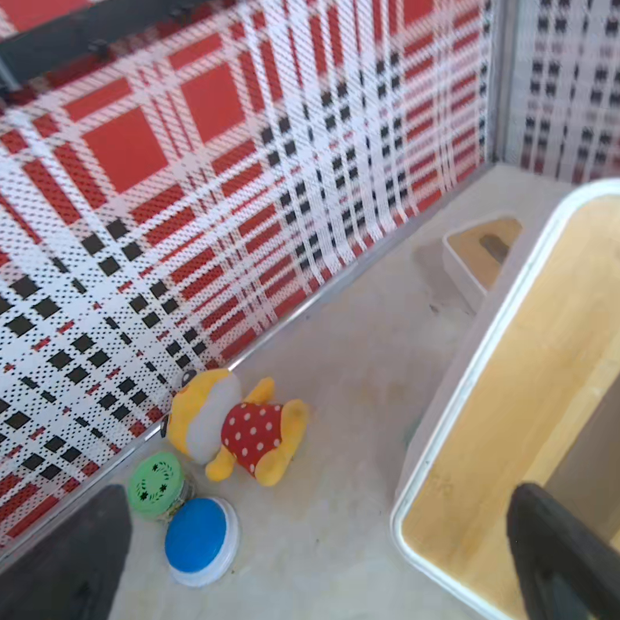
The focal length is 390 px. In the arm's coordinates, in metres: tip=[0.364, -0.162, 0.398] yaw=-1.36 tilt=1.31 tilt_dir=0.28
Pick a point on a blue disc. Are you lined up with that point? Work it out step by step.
Blue disc: at (200, 534)
Spot straight below the gripper: below the image
Gap right in the image ≈ -0.231 m
Gap up in the image ≈ 0.116 m
Image right, in the arm's axes = (cos(yaw), sin(yaw)) = (cos(-1.36), sin(-1.36)) = (0.209, -0.978)
Image up, in the arm's axes = (-sin(yaw), cos(yaw)) = (0.978, 0.209)
Move = gap right * image right + gap up * image up = -0.231 * (0.209, -0.978) + 0.116 * (0.978, 0.209) = (0.065, 0.250) m
Target = tip + move = (0.364, -0.162) + (0.065, 0.250) = (0.429, 0.088) m
Distance to move = sqrt(0.065^2 + 0.250^2) = 0.258 m
Lined up (within 0.02 m)? 0.258 >= 0.02, so no
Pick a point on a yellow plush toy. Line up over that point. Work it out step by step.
Yellow plush toy: at (236, 423)
Spot straight below the gripper: below the image
Gap right in the image ≈ -0.187 m
Gap up in the image ≈ 0.220 m
Image right, in the arm's axes = (cos(yaw), sin(yaw)) = (cos(-1.36), sin(-1.36)) = (0.209, -0.978)
Image up, in the arm's axes = (-sin(yaw), cos(yaw)) = (0.978, 0.209)
Move = gap right * image right + gap up * image up = -0.187 * (0.209, -0.978) + 0.220 * (0.978, 0.209) = (0.176, 0.229) m
Target = tip + move = (0.364, -0.162) + (0.176, 0.229) = (0.540, 0.067) m
Distance to move = sqrt(0.176^2 + 0.229^2) = 0.289 m
Lined up already (within 0.02 m)? 0.289 >= 0.02, so no
